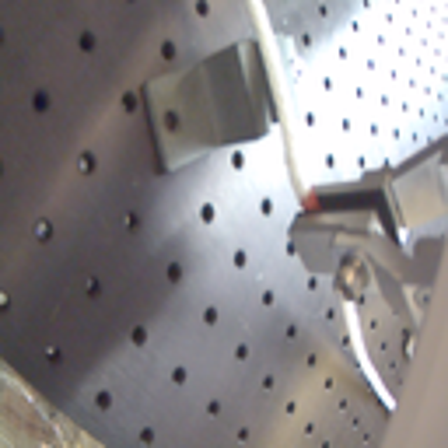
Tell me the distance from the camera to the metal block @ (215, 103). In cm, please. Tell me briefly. I'd say 15 cm.
